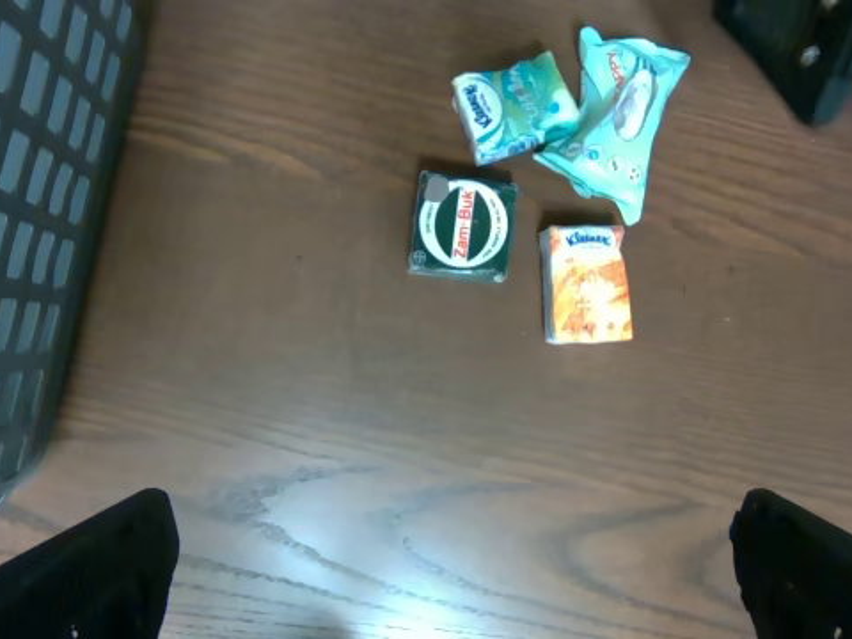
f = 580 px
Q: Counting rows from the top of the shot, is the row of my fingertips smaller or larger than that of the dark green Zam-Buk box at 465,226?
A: larger
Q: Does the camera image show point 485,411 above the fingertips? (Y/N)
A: Y
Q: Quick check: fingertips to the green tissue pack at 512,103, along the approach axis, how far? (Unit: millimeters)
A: 309
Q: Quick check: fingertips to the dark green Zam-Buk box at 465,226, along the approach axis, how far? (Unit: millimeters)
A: 280
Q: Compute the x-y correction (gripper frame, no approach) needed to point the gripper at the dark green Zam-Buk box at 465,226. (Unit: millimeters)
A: right 10, down 34
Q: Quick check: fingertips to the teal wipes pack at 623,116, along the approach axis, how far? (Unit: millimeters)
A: 314
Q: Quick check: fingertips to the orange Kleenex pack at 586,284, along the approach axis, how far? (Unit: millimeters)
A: 259
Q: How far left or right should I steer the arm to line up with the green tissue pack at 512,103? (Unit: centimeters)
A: right 3.8
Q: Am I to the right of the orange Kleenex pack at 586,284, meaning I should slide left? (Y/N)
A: N
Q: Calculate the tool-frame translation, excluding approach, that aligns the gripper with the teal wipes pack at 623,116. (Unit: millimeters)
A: right 110, up 28
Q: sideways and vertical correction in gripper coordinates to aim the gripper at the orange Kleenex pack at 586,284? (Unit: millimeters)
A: right 84, down 65
